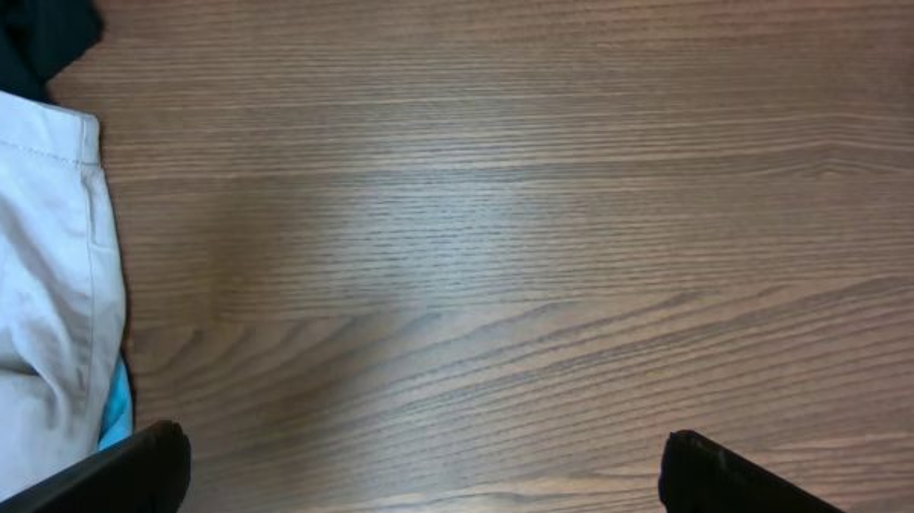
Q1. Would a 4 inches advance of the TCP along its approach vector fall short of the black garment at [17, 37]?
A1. yes

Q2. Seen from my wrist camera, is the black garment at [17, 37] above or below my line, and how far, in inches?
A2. 3 up

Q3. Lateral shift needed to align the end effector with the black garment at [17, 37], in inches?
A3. 9 left

